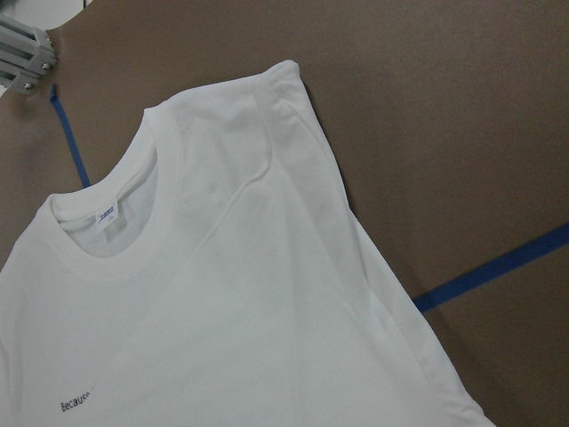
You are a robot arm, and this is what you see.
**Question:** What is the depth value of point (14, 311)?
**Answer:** The camera is 444 millimetres from point (14, 311).

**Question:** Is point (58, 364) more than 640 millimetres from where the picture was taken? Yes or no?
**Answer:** no

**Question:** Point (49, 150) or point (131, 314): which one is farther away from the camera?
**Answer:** The farther one is point (49, 150).

